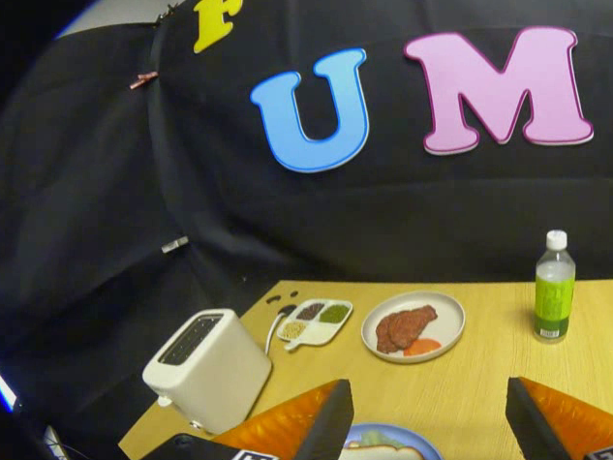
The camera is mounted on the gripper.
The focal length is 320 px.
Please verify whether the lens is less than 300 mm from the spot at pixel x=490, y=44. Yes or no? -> No.
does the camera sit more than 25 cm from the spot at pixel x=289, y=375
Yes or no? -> Yes.
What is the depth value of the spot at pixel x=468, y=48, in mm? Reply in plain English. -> The spot at pixel x=468, y=48 appears at a camera distance of 475 mm.
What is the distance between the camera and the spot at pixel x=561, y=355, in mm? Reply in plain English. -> The spot at pixel x=561, y=355 has a depth from the camera of 341 mm.
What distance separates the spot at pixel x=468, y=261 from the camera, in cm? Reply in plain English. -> In camera coordinates, the spot at pixel x=468, y=261 has a depth of 65.7 cm.
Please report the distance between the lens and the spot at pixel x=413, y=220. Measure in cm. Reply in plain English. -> The spot at pixel x=413, y=220 lies at roughly 69.4 cm from the camera.
